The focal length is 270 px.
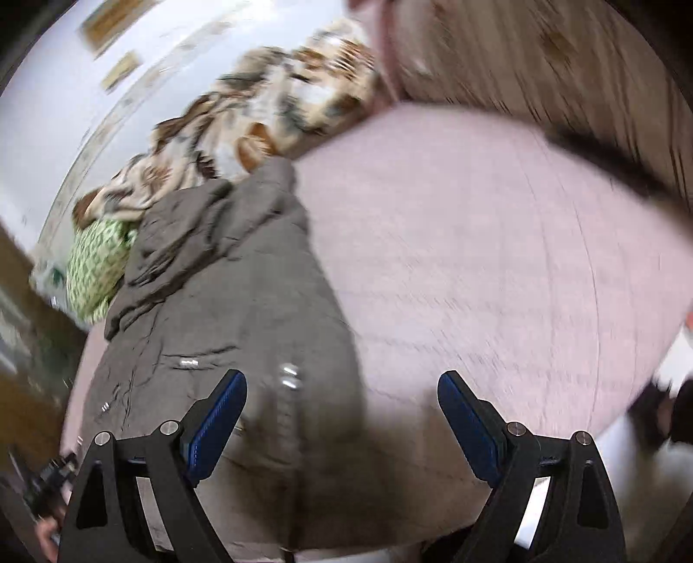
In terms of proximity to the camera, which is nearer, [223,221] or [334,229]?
[334,229]

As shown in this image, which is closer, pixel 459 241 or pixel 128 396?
pixel 459 241

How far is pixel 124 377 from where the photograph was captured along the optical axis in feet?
0.894

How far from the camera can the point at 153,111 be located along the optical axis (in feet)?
1.929

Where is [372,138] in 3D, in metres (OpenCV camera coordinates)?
(0.058, -0.309, 0.446)

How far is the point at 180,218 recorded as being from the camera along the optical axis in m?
0.383

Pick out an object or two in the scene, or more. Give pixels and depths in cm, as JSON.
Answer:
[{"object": "bed", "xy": [477, 260], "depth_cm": 17.6}, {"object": "jacket", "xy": [225, 325], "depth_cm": 22.2}]

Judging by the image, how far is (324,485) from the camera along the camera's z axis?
121 mm

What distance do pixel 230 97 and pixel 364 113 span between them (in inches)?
15.50

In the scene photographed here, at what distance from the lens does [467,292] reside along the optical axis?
0.166 meters

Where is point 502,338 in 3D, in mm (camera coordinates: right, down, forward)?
(96, 24, 137)

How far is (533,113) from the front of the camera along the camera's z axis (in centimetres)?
24.3

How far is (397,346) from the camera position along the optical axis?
170 mm

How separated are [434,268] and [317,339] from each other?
4.01 inches

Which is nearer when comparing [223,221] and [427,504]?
[427,504]

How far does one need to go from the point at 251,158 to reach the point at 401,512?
0.679 metres

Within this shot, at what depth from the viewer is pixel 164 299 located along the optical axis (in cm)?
35.9

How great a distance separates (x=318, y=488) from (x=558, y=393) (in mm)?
143
